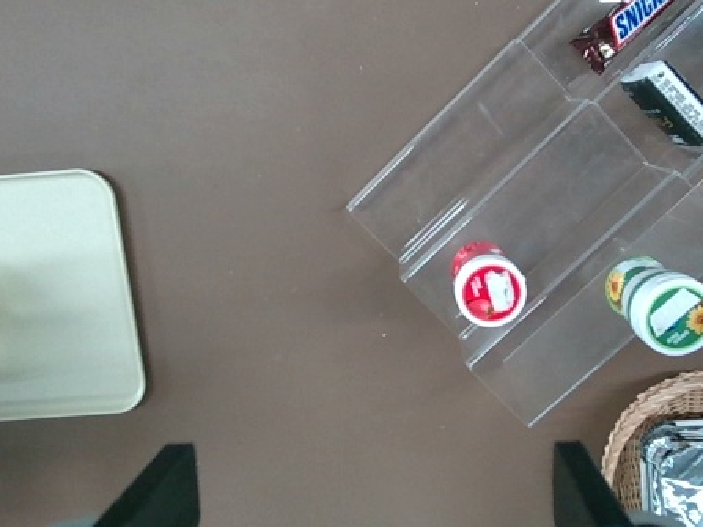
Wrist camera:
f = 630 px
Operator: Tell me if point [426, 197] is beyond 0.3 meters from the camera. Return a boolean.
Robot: True
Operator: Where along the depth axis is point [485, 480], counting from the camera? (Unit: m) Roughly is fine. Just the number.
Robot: 0.66
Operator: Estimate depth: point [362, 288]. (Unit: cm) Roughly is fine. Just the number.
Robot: 64
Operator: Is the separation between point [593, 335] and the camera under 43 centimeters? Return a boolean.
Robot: False
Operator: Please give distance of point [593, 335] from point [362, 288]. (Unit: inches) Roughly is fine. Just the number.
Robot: 9
